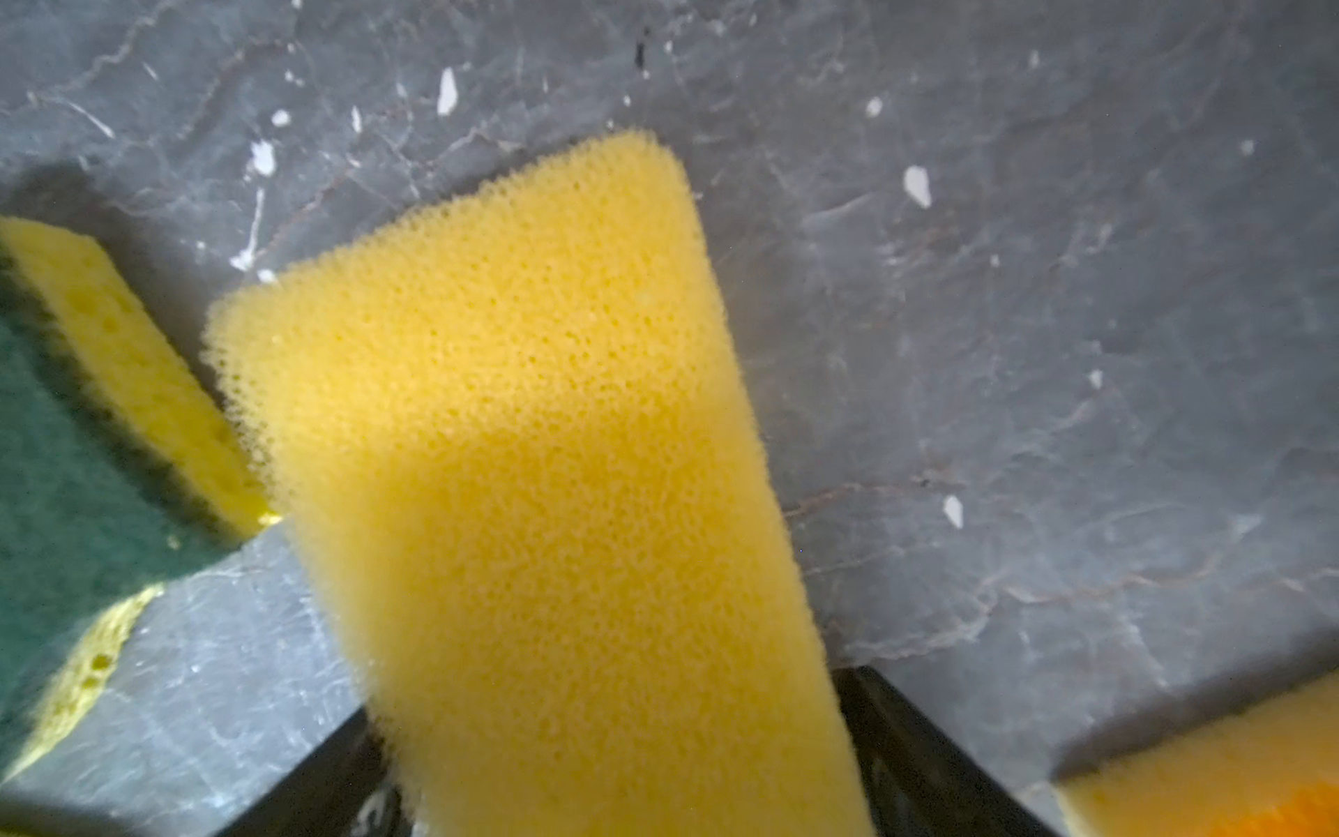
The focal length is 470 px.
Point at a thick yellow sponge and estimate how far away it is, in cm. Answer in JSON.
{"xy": [485, 388], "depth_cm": 8.3}
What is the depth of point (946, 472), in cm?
8.9
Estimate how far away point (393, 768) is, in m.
0.079
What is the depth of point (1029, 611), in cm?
9.3
